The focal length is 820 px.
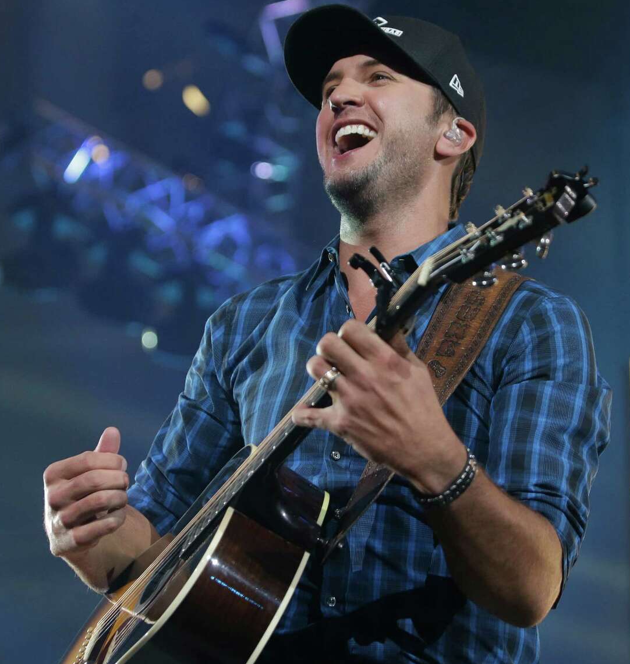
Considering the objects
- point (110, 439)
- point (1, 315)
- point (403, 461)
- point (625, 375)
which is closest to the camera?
point (403, 461)

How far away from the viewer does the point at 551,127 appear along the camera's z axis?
18.9ft

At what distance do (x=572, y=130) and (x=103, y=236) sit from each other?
3290mm

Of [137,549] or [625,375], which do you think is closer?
[137,549]

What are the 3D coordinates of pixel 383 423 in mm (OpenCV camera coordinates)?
(119, 159, 1415)

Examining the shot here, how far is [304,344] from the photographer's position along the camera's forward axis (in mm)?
2352

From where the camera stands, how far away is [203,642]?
1.62 m

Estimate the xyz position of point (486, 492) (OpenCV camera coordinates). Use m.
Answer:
(0.32, 0.30, 1.51)

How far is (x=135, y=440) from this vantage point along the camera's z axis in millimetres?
4638

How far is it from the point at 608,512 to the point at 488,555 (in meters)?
4.24

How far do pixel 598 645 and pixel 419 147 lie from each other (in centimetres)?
382

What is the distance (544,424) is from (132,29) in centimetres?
411

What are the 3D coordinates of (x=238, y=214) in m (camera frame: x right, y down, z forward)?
(-0.48, -0.74, 5.15)

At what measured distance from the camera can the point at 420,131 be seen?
2.58 meters

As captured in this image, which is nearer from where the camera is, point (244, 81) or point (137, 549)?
point (137, 549)

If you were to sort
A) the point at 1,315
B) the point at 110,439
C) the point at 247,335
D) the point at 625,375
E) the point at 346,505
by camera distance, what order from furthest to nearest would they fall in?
the point at 625,375 > the point at 1,315 > the point at 247,335 > the point at 110,439 > the point at 346,505

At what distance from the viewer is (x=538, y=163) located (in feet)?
18.8

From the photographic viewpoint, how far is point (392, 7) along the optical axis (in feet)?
18.3

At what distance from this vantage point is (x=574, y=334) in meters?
1.96

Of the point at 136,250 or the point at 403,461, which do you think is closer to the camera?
the point at 403,461

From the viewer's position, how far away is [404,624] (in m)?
1.76

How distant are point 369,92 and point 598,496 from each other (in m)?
3.80

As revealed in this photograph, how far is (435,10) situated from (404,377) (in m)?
4.83
